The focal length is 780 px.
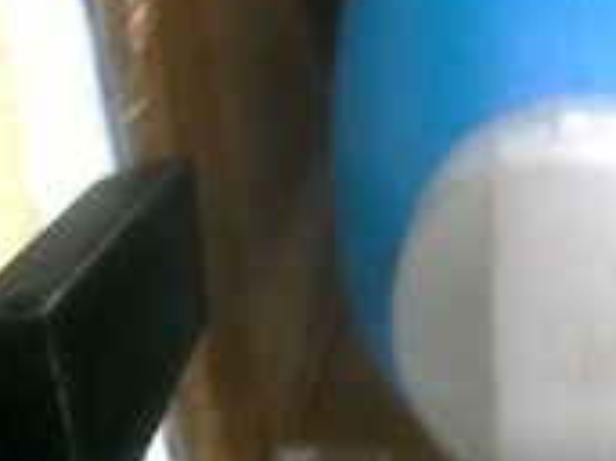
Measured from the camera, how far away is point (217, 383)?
0.115 m

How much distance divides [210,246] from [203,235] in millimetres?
14

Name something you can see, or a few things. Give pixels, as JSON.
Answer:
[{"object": "white cap", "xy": [603, 297]}]

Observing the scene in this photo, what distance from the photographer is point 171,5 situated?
0.326 ft

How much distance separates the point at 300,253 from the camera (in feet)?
0.510

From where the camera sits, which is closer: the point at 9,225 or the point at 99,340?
the point at 99,340

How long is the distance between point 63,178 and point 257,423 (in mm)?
195

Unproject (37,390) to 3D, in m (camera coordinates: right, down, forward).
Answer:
(-0.022, 0.013, 0.068)

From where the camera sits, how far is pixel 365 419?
0.471ft

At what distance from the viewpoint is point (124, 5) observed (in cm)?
9.0

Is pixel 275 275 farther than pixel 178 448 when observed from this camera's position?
Yes

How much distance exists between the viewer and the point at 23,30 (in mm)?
280

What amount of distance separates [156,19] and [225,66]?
0.023m

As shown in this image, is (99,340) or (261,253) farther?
(261,253)

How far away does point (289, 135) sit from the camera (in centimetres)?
15.1

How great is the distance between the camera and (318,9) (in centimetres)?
17.5

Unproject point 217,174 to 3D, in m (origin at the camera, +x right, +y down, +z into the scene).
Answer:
(-0.012, -0.008, 0.114)

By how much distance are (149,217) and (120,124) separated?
17 mm
